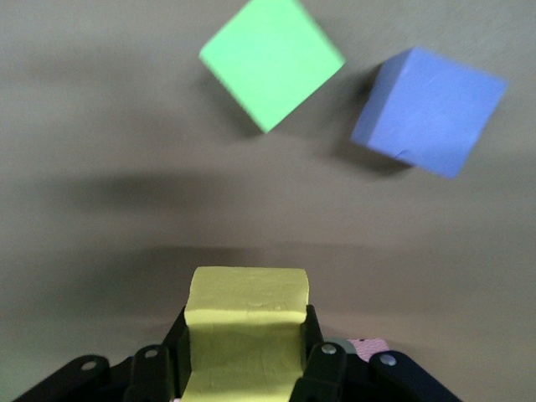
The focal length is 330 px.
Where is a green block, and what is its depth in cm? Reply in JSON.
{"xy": [270, 54], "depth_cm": 18.0}
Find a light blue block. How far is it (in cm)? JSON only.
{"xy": [430, 105], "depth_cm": 18.4}
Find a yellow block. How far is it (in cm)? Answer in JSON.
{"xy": [244, 314], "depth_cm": 13.7}
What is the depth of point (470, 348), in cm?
29.2
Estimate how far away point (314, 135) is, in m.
0.249
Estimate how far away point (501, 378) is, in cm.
29.8
